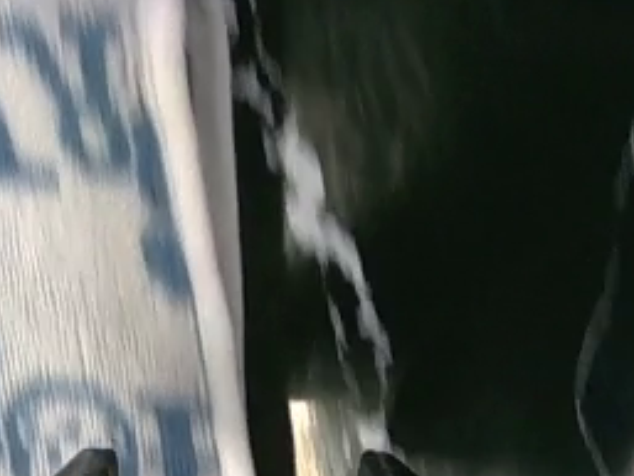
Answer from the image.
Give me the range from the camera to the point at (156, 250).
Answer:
Estimated at 0.149 m.
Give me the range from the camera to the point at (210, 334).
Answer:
Estimated at 0.149 m.
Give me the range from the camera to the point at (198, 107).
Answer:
Estimated at 0.142 m.
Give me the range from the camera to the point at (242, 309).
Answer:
Estimated at 0.155 m.
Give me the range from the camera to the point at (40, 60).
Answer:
Estimated at 0.145 m.
